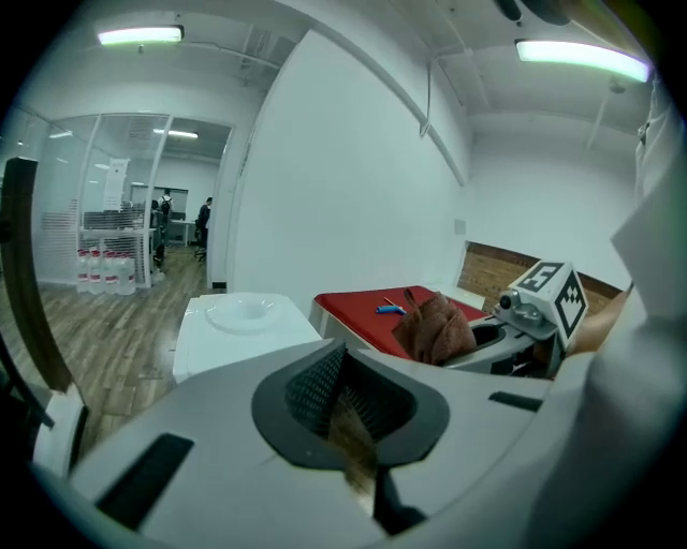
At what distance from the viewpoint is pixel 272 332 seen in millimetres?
359

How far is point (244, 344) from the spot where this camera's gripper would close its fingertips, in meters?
0.311

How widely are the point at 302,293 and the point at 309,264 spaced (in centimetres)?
15.0

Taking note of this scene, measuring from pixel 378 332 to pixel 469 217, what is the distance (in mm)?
2163

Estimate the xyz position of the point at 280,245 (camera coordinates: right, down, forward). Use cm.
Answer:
(-26.2, -10.2, 64.3)

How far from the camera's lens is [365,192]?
0.834 m

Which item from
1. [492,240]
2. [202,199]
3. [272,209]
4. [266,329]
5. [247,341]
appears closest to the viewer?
[247,341]

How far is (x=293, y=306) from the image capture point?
18.84 inches

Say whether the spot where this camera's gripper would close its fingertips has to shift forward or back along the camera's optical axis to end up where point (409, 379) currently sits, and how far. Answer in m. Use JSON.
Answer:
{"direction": "back", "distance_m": 0.046}

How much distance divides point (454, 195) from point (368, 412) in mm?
2248

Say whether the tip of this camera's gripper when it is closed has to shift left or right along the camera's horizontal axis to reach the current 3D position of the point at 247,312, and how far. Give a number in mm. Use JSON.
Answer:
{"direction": "left", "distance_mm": 272}

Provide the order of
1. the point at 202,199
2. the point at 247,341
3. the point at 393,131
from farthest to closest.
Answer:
the point at 202,199 > the point at 393,131 > the point at 247,341

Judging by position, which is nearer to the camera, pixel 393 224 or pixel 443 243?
pixel 393 224

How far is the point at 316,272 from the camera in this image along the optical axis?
0.795m

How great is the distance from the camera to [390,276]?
47.28 inches

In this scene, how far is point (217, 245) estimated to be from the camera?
1.929 meters

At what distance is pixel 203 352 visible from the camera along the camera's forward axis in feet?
0.805

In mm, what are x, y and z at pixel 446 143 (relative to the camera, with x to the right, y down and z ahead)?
(961, -1191, 1142)

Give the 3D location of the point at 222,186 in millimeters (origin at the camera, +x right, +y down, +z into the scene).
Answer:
(-1634, -1130, 1747)

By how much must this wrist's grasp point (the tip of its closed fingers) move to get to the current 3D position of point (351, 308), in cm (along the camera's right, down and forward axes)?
(3.0, 13.7, 66.6)

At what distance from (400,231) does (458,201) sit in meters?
1.362

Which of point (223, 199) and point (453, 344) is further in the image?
point (223, 199)

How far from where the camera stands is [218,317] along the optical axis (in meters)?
0.340

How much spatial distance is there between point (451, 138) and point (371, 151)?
121.1 cm

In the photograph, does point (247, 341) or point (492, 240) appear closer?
point (247, 341)

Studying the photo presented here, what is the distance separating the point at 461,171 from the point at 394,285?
1620 millimetres

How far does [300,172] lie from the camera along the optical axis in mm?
596
